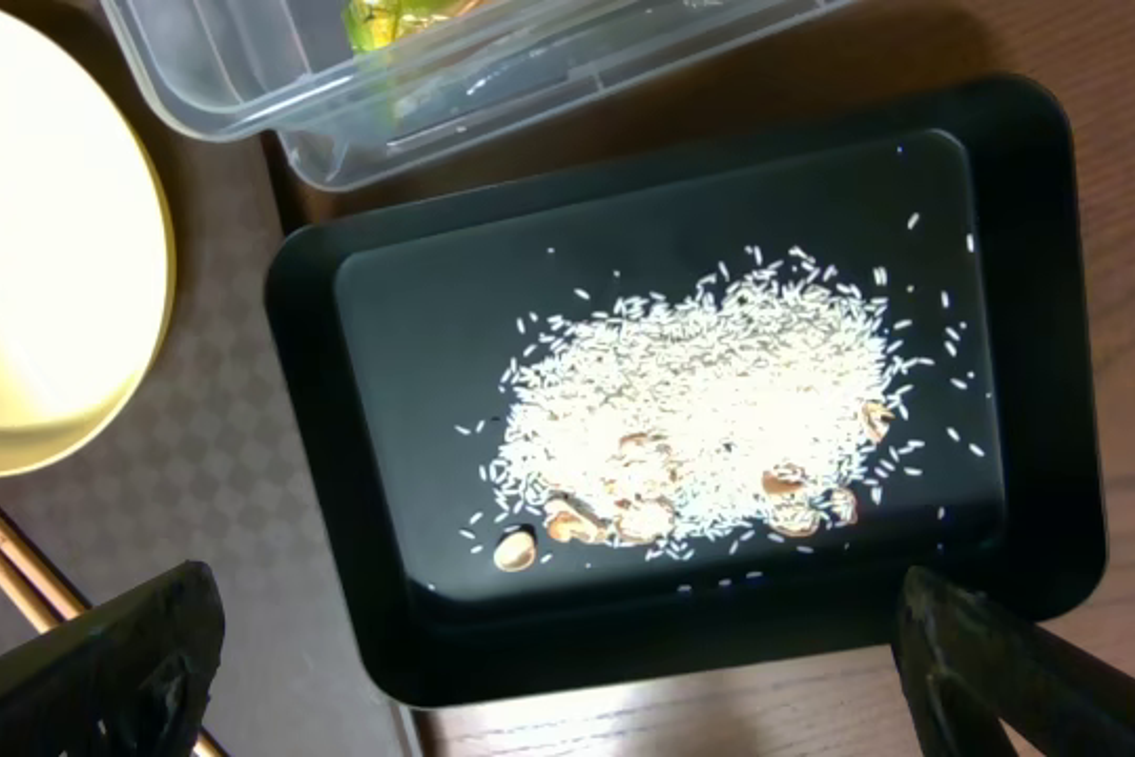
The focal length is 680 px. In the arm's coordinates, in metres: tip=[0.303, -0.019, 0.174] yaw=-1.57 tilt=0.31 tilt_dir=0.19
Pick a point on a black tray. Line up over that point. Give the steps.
Black tray: pixel (398, 337)
Where the gripper would land: (578, 405)
Gap right in the image ~ -0.073 m
Gap up in the image ~ 0.027 m
Image right, in the arm's axes = (cos(yaw), sin(yaw)) = (cos(-1.57), sin(-1.57)) = (0.001, -1.000)
Image up, in the arm's axes = (-sin(yaw), cos(yaw)) = (1.000, 0.001)
Move = gap right * image right + gap up * image up = -0.073 * (0.001, -1.000) + 0.027 * (1.000, 0.001) = (0.027, 0.073) m
New position = tip + move = (0.303, -0.019) + (0.027, 0.073) = (0.330, 0.054) m
Length of the move = sqrt(0.027**2 + 0.073**2) = 0.078 m
Lined up before moving (within 0.02 m)? 0.078 >= 0.02, so no
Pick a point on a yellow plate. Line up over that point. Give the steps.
Yellow plate: pixel (24, 211)
Where the gripper would land: (578, 405)
Gap right in the image ~ -0.227 m
Gap up in the image ~ 0.078 m
Image right, in the arm's axes = (cos(yaw), sin(yaw)) = (cos(-1.57), sin(-1.57)) = (0.001, -1.000)
Image up, in the arm's axes = (-sin(yaw), cos(yaw)) = (1.000, 0.001)
Move = gap right * image right + gap up * image up = -0.227 * (0.001, -1.000) + 0.078 * (1.000, 0.001) = (0.078, 0.227) m
New position = tip + move = (0.303, -0.019) + (0.078, 0.227) = (0.381, 0.208) m
Length of the move = sqrt(0.078**2 + 0.227**2) = 0.240 m
Lined up before moving (within 0.02 m)? 0.240 >= 0.02, so no
